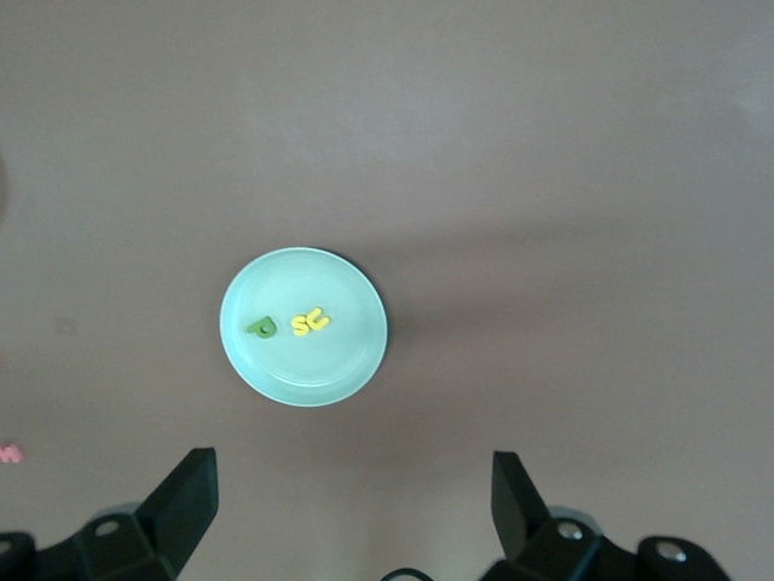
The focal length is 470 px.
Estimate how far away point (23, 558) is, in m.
0.10
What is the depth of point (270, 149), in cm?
53.2
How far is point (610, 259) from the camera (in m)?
0.55
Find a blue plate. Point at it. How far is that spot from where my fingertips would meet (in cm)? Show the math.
Where the fingertips would meet: at (359, 462), depth ≈ 16.4 cm
Blue plate: at (302, 314), depth ≈ 57.2 cm
Ahead = object depth - fingertip depth = 57.2 - 16.4 = 40.8 cm
Right of the fingertips ≈ -9.6 cm
Down from the fingertips ≈ -3.3 cm
Total distance = √(ahead² + right² + down²) = √(40.8² + (-9.6)² + (-3.3)²) = 42.0 cm
